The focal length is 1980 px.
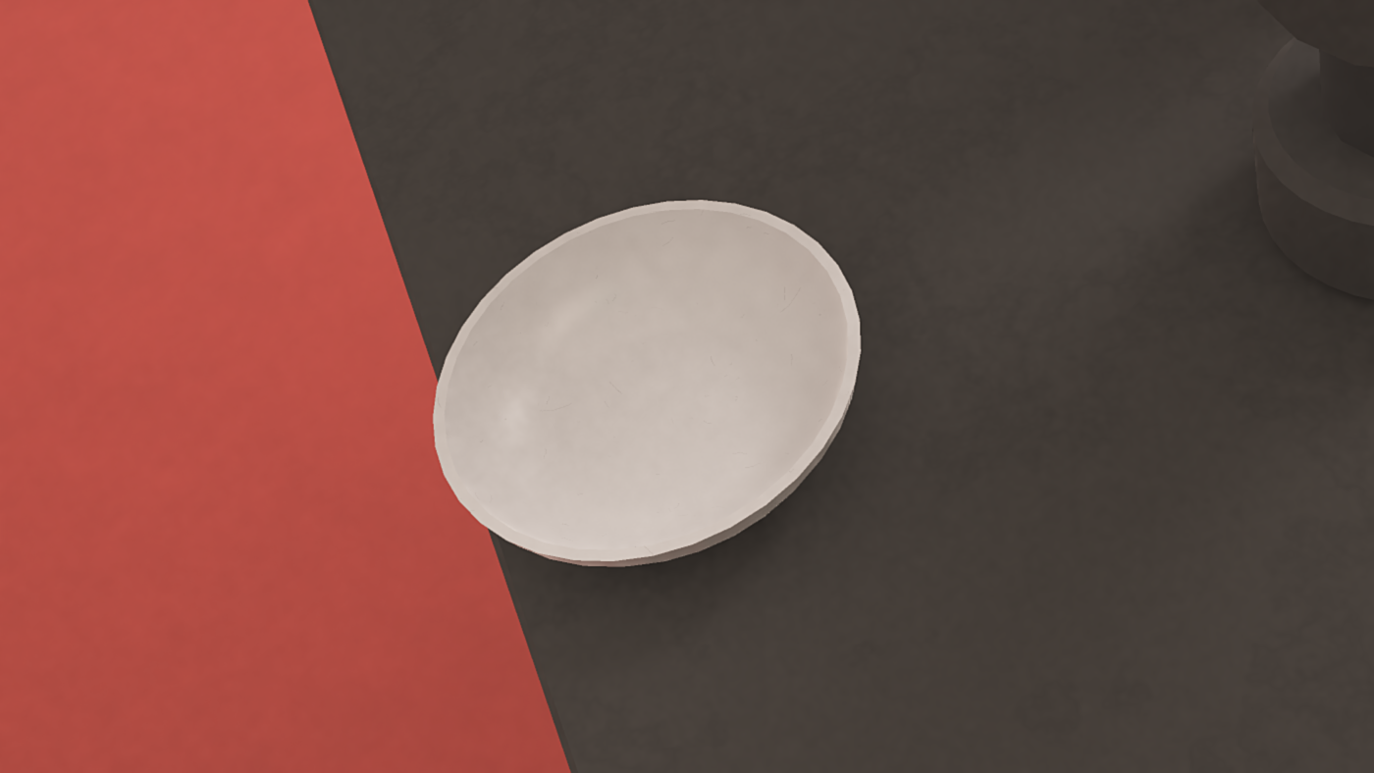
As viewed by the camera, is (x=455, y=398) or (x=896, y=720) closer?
(x=896, y=720)

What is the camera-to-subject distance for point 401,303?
164.4 cm

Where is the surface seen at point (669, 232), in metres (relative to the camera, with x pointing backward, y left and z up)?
(-0.520, 0.005, 0.040)

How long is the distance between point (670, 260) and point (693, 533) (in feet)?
0.316

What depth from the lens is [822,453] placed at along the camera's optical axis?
1.510 ft

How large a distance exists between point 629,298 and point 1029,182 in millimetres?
110

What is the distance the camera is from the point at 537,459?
50.5cm

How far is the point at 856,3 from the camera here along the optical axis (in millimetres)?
581

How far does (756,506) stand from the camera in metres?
0.452

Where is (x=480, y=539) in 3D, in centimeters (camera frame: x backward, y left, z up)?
(-147.4, 15.4, -11.4)

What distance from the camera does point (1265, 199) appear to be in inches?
18.78

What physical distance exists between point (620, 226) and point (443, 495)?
3.318 feet

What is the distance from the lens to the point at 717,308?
1.698ft

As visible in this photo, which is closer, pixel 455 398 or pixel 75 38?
pixel 455 398

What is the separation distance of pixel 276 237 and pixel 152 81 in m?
0.293

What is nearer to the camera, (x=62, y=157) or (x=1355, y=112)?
(x=1355, y=112)

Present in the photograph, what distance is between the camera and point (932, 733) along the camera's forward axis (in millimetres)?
435

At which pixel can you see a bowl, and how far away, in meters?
(648,384), 0.512 meters
